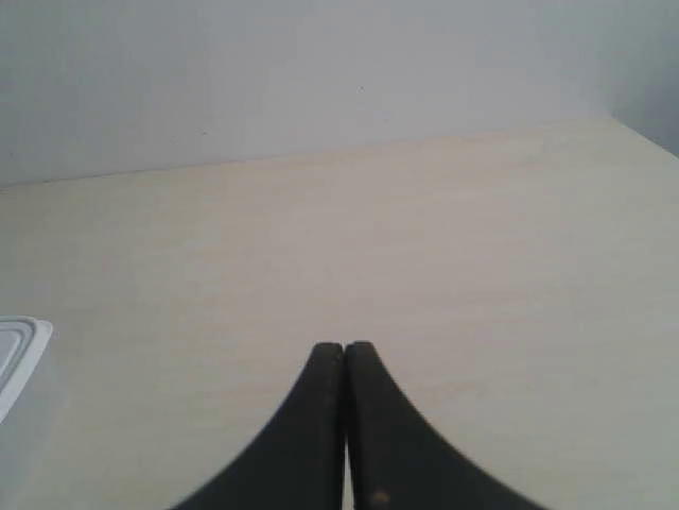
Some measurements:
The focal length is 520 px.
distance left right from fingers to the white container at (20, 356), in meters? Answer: About 0.194 meters left.
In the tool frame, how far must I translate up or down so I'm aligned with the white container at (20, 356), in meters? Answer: Go 0.109 meters down.
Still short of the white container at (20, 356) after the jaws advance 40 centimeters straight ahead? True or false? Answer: False
